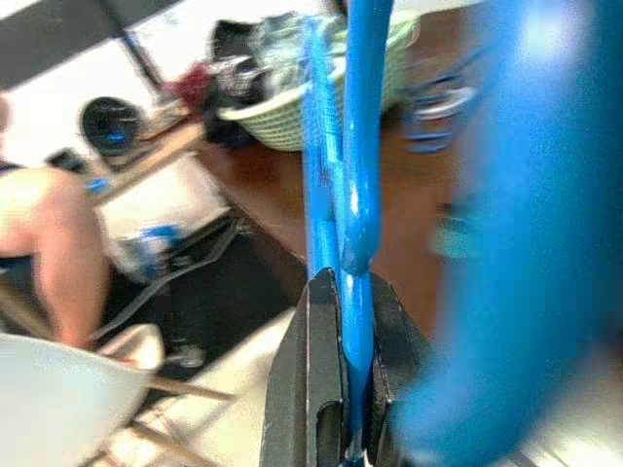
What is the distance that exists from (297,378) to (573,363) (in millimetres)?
49

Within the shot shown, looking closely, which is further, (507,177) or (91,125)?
(91,125)

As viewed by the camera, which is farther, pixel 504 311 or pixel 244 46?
pixel 244 46

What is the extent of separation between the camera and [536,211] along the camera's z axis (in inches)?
2.53

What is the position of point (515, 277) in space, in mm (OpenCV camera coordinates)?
(35, 8, 68)

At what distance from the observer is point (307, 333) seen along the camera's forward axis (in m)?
0.074

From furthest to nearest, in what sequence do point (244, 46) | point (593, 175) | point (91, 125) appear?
point (91, 125)
point (244, 46)
point (593, 175)

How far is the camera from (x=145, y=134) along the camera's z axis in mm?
1083

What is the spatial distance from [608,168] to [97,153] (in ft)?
3.694

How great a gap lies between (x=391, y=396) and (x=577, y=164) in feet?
0.159

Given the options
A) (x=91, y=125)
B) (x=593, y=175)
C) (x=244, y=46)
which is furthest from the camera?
(x=91, y=125)

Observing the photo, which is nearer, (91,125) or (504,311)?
(504,311)

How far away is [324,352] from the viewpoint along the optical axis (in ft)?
0.230

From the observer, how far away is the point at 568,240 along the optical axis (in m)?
0.063

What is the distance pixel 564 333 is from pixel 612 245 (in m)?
0.017

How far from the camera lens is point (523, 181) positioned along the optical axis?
0.213 ft

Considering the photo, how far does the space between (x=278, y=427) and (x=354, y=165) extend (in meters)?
0.045

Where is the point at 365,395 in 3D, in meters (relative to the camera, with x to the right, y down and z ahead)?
(0.010, 0.030, 0.072)

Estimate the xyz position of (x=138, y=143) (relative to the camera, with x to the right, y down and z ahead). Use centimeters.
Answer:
(-44.9, -22.2, 102.4)

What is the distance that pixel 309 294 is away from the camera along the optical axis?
0.083 m

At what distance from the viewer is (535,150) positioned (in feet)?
0.212

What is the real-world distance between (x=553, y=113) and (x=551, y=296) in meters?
0.032

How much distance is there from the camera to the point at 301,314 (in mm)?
80
